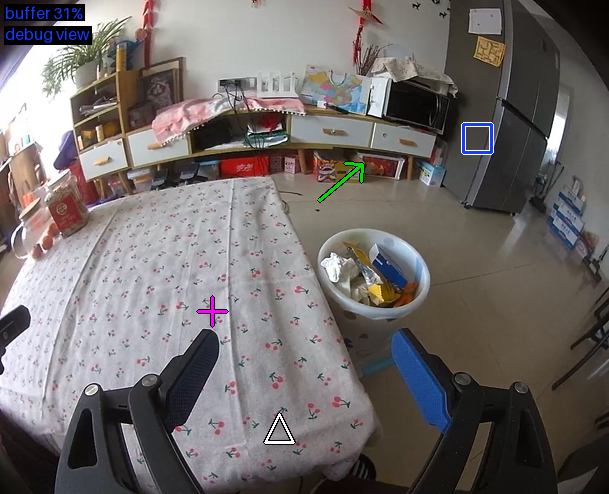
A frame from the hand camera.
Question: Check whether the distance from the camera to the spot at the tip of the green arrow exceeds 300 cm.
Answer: No.

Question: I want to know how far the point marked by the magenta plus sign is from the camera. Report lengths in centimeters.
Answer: 26.5 cm.

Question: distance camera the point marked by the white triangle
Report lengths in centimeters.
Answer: 17.5 cm.

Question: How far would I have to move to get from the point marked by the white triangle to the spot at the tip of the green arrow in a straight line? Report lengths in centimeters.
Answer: 134.5 cm.

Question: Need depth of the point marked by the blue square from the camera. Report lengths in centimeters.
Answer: 101.6 cm.

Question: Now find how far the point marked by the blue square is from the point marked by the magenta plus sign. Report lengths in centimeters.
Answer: 165.4 cm.

